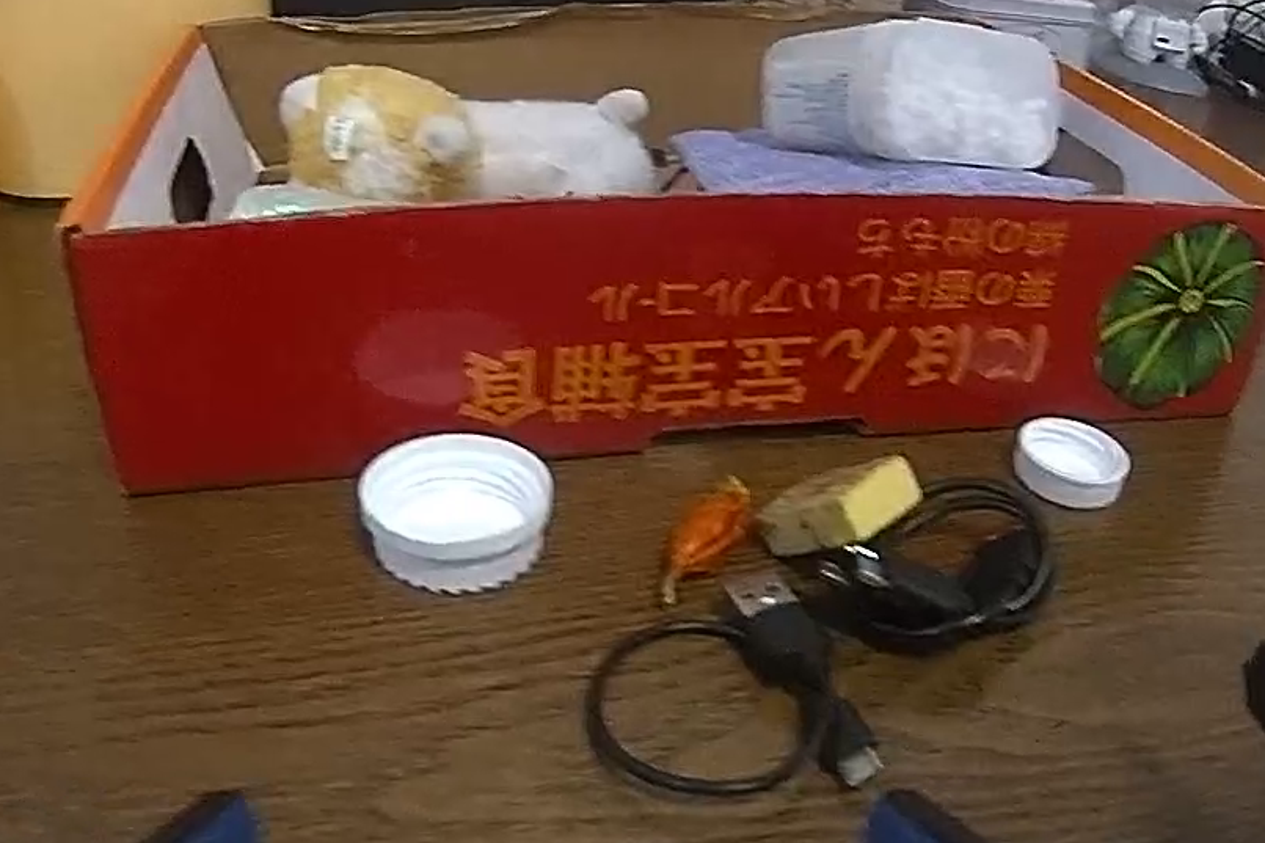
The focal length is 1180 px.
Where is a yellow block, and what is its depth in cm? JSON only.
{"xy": [840, 501], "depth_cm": 23.4}
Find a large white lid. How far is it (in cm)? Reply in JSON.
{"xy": [455, 509], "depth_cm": 24.9}
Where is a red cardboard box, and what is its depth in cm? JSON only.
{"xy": [667, 352], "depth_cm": 27.6}
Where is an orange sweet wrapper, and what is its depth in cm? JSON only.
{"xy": [707, 532], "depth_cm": 25.3}
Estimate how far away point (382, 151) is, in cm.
30.8
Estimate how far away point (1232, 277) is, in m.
0.288
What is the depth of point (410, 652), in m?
0.236
